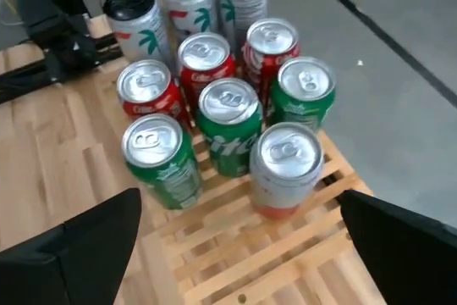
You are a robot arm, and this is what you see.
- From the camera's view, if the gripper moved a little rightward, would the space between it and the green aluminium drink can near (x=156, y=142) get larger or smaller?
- larger
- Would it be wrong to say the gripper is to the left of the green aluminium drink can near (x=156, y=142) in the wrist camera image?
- yes
